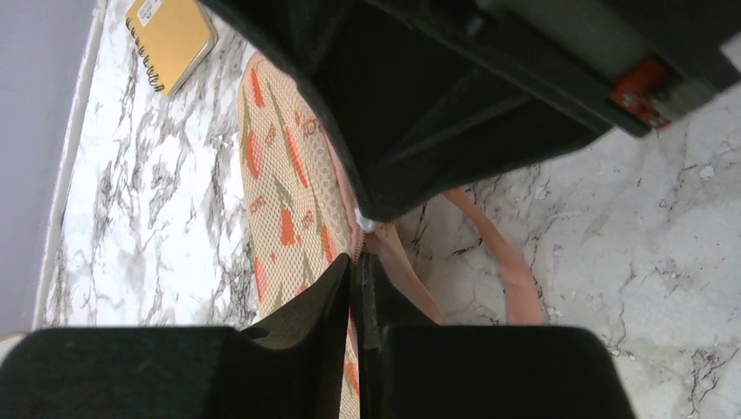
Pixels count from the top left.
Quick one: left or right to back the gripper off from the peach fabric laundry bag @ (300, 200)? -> Right
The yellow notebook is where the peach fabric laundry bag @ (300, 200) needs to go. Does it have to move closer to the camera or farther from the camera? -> Farther
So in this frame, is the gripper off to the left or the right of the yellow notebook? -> Right
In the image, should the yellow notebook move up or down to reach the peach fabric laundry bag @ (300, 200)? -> Down
